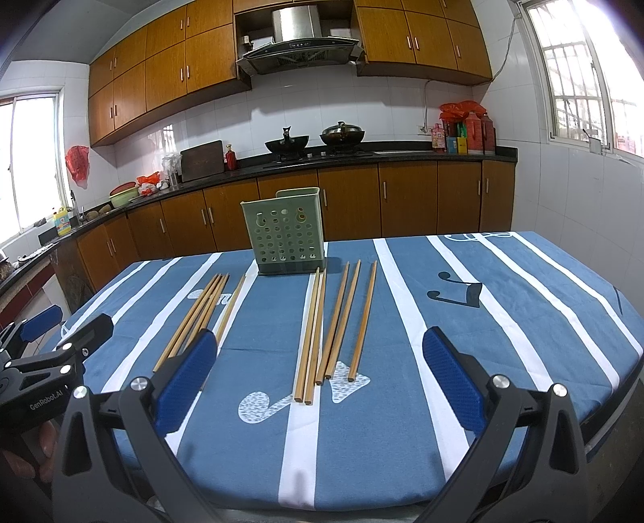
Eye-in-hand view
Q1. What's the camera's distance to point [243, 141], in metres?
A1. 1.834

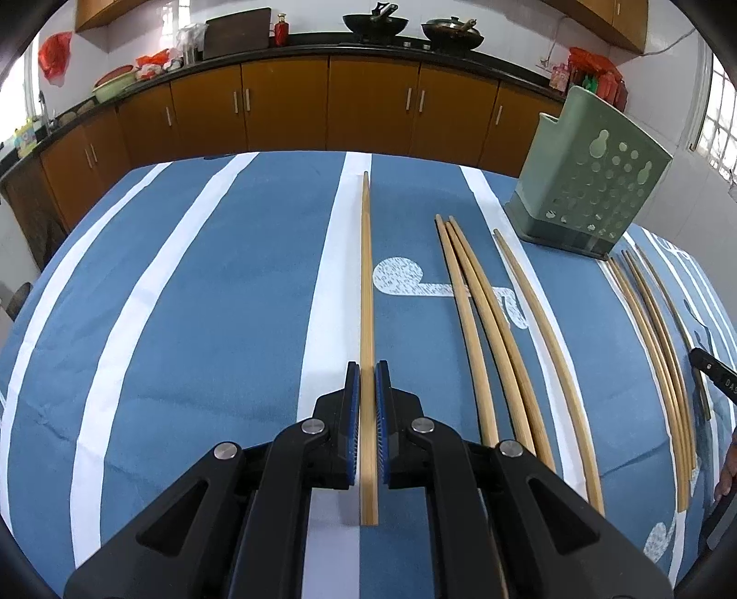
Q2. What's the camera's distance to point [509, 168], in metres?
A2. 1.262

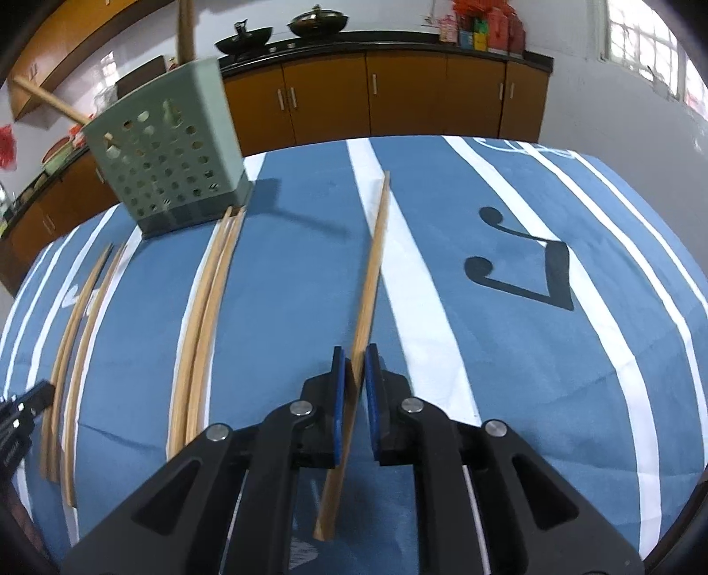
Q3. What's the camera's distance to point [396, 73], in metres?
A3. 0.982

